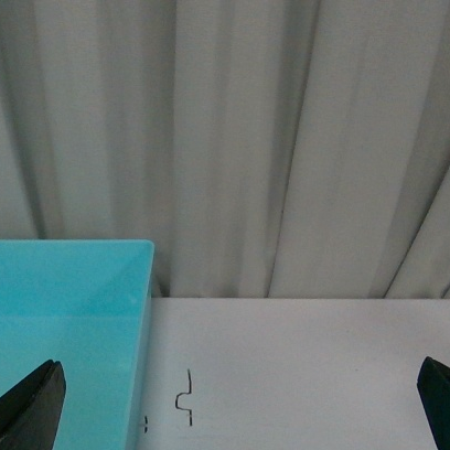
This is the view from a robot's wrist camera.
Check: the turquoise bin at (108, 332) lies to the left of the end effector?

yep

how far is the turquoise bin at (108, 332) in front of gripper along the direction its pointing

About 319 mm along the axis.

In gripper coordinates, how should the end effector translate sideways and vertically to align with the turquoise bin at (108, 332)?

It's 106 mm left and 240 mm down in the gripper's frame.

